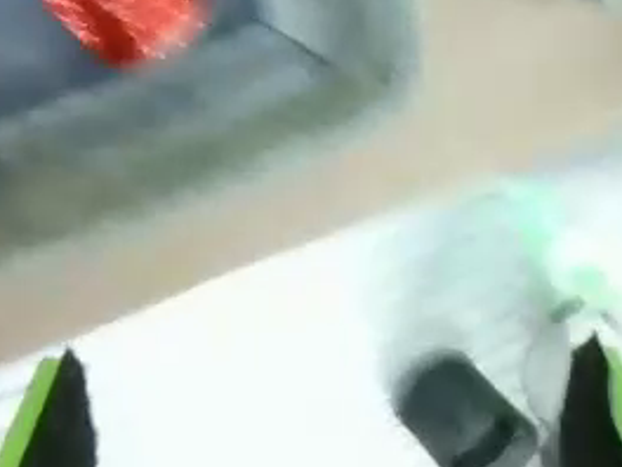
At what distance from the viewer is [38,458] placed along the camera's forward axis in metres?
0.118

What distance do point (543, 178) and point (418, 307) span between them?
0.468 feet

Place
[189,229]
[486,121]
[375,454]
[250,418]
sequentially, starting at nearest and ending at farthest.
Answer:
[189,229] → [486,121] → [250,418] → [375,454]

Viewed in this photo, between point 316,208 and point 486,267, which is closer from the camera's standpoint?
point 316,208

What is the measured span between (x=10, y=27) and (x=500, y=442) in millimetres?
505

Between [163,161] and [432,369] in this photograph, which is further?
[432,369]

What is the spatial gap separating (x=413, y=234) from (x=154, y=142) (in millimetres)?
308

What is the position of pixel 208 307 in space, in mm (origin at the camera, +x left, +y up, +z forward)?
(73, -54, 607)

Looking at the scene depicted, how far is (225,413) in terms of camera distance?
65.3 cm

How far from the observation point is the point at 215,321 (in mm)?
615

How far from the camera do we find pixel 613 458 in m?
0.115

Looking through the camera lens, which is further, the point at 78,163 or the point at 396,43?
the point at 78,163

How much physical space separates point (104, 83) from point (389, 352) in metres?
0.396

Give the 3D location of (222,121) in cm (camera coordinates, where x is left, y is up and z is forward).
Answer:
(3.9, 4.9, 37.5)

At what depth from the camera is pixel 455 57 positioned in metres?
0.425

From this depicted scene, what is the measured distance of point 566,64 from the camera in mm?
453

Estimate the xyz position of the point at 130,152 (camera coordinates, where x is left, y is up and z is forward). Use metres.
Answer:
(0.079, 0.035, 0.371)

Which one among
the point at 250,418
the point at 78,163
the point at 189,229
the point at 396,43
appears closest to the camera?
the point at 396,43

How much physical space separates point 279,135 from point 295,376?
1.167 ft

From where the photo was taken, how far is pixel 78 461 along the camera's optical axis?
13.2 centimetres

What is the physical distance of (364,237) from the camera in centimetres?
62.6

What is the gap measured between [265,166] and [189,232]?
10.5cm

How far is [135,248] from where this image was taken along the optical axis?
0.409 meters
